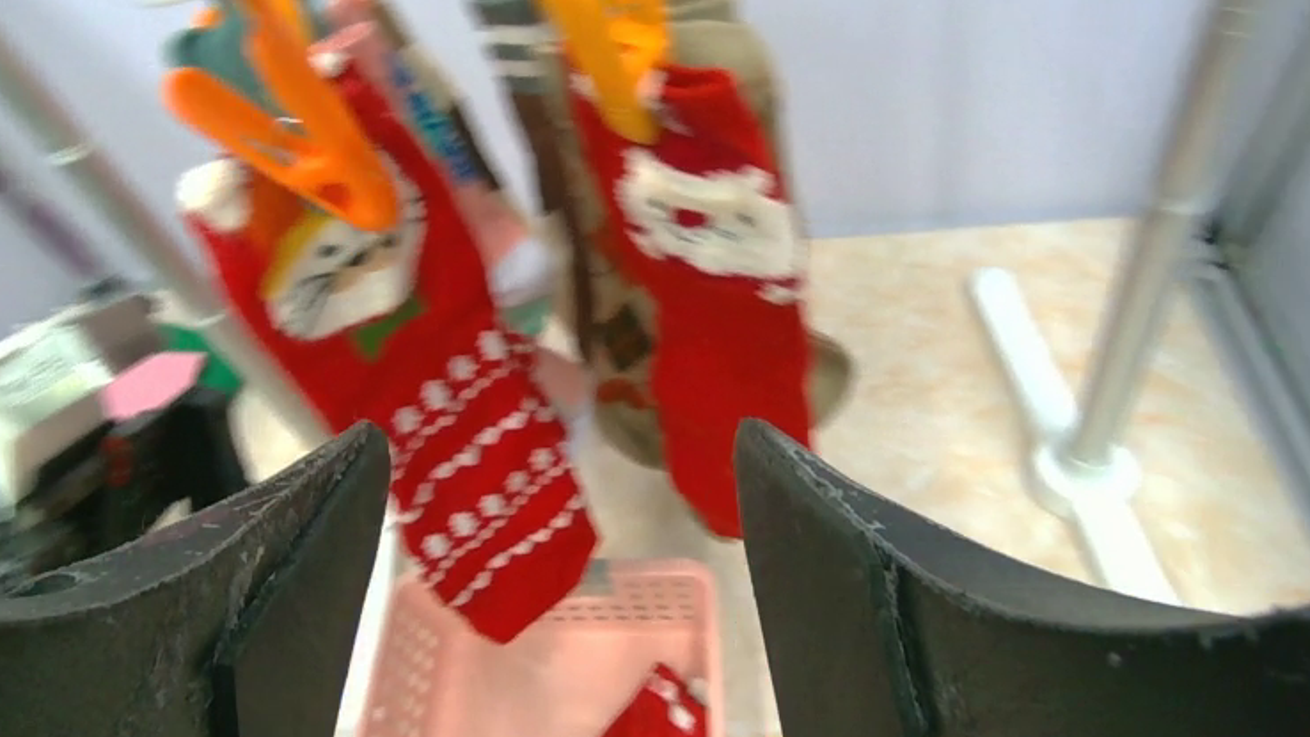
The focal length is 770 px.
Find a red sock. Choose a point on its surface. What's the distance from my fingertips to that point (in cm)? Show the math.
Where the fingertips would meet: at (560, 434), depth ≈ 14.9 cm
Red sock: at (363, 304), depth ≈ 31.4 cm
Ahead = object depth - fingertip depth = 31.4 - 14.9 = 16.5 cm
Right of the fingertips ≈ -8.5 cm
Down from the fingertips ≈ -3.0 cm
Total distance = √(ahead² + right² + down²) = √(16.5² + (-8.5)² + (-3.0)²) = 18.8 cm
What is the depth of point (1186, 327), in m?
0.57
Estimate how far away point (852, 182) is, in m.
0.69
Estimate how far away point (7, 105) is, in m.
0.33
